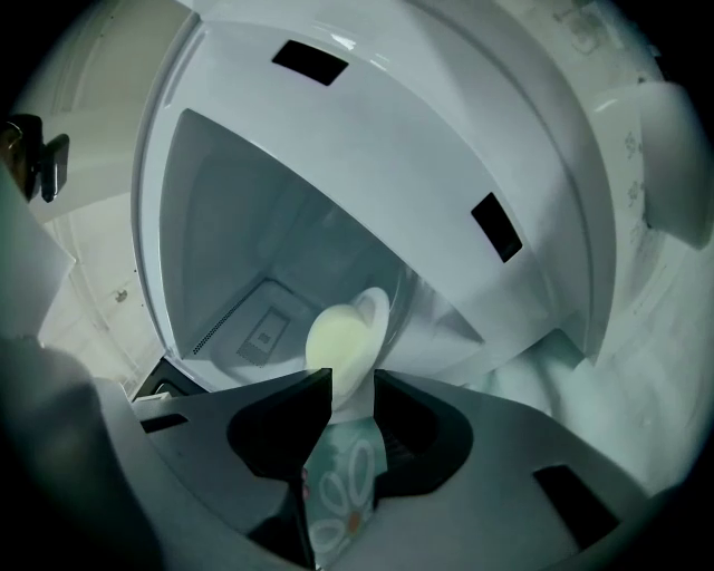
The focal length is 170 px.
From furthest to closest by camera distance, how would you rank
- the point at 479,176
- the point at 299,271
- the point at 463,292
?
the point at 299,271
the point at 463,292
the point at 479,176

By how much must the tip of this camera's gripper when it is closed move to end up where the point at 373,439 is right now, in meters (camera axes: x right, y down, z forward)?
(0.024, 0.094, 0.024)

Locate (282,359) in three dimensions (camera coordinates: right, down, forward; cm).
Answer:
(-13.5, 13.4, 28.8)

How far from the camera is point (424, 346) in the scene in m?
0.104

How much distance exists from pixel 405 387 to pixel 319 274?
300mm

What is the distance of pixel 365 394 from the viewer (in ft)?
0.429

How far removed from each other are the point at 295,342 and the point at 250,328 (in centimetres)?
9.2

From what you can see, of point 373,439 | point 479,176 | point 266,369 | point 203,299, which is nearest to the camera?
point 479,176

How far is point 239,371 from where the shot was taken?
0.218m

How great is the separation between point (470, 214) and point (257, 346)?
0.345 metres

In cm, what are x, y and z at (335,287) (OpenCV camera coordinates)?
(-4.1, -0.2, 34.6)

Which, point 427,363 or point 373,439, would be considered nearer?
point 427,363

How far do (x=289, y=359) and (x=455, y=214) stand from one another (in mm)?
327

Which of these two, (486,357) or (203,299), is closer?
(486,357)

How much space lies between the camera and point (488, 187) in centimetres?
3.7

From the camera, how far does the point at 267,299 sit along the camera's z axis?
34.9cm

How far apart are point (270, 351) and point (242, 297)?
0.120m

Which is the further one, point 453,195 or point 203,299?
point 203,299

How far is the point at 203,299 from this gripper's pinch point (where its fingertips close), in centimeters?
24.7

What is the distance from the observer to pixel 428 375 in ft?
0.314

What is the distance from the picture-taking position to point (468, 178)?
0.125 feet

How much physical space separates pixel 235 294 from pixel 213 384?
6.38 inches

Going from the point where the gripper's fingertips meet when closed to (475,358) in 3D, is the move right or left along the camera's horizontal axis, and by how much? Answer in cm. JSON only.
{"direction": "right", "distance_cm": 7.5}

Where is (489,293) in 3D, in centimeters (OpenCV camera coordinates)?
(5.3, 0.2, 5.7)

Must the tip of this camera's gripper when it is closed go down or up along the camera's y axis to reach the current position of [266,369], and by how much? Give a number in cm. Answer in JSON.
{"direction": "down", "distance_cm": 9.0}

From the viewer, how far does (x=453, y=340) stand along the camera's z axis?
0.088m

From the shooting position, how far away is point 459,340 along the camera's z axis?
0.281ft
